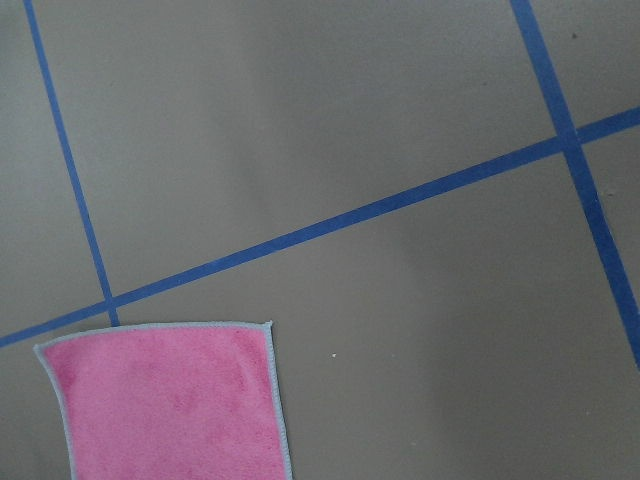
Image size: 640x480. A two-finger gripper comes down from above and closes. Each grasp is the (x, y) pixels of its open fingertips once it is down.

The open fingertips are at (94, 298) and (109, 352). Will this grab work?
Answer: No

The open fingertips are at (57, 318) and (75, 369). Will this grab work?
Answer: Yes

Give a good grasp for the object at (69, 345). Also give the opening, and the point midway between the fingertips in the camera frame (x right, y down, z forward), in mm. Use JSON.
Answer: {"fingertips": [[56, 321], [66, 373]], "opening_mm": 52, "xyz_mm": [-252, 106, 448]}

